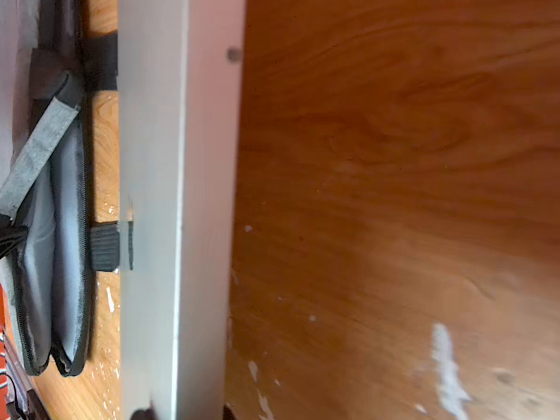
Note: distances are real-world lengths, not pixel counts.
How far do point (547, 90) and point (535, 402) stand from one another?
3.00 inches

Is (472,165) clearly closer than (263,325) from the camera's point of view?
Yes

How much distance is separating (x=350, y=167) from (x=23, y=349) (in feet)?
1.259

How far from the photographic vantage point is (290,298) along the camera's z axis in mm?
178

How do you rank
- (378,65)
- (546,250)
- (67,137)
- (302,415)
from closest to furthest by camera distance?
1. (546,250)
2. (378,65)
3. (302,415)
4. (67,137)

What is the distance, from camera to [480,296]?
5.15 inches

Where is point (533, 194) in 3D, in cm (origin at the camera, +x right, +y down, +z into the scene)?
(6.2, -0.4, 12.0)

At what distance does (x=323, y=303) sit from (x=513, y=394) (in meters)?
0.062

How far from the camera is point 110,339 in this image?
1.013 feet

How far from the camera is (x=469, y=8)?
124 mm

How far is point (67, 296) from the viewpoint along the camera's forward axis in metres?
0.319

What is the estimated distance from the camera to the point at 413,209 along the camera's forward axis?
5.50 inches

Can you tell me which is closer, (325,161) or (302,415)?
(325,161)

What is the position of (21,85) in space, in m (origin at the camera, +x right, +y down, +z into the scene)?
(-0.209, -0.095, 0.281)

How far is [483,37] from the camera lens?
0.403 feet

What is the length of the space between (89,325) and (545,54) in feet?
1.158

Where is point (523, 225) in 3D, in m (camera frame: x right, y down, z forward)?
(0.061, 0.004, 0.122)

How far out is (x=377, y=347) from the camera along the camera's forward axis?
15.4 centimetres

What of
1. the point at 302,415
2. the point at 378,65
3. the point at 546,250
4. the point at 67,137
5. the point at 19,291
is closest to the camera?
the point at 546,250

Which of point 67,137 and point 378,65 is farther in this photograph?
point 67,137

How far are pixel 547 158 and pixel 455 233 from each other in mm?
28

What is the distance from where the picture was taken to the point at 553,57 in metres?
0.115

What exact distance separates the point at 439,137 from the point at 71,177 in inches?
10.40
